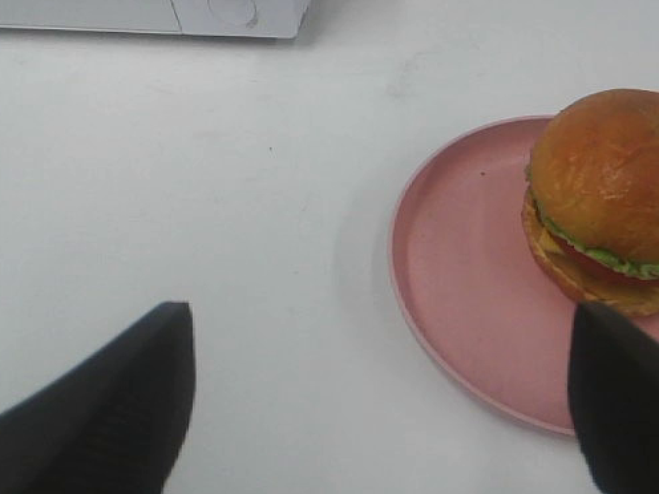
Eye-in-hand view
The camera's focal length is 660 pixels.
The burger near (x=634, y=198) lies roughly 0.24 metres from the fingertips.
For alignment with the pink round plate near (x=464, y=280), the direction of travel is right.
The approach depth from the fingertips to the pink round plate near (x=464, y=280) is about 0.24 metres.
